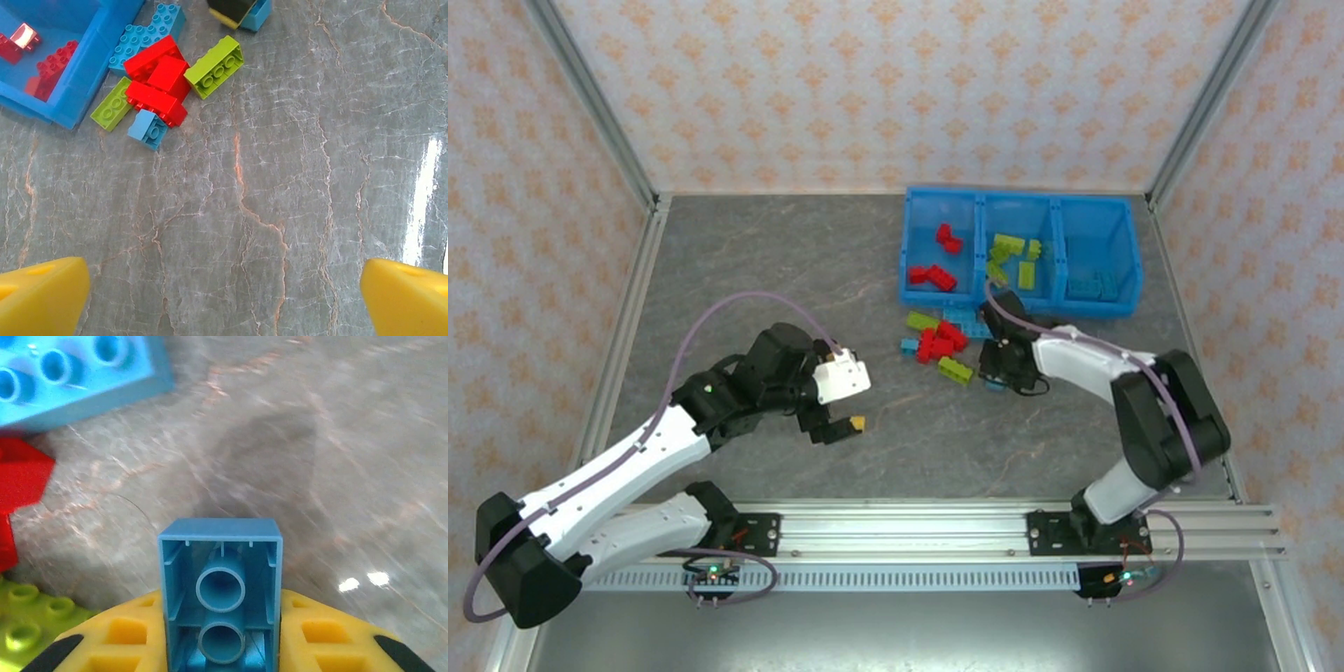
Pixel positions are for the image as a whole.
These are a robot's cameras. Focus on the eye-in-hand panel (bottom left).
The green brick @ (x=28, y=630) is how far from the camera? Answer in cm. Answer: 9.2 centimetres
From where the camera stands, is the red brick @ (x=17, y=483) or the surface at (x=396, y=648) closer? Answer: the surface at (x=396, y=648)
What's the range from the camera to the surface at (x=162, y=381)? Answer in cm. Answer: 8.3 centimetres
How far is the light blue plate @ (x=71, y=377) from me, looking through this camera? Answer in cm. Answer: 7.4 centimetres
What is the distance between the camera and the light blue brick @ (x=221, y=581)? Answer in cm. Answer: 8.2 centimetres
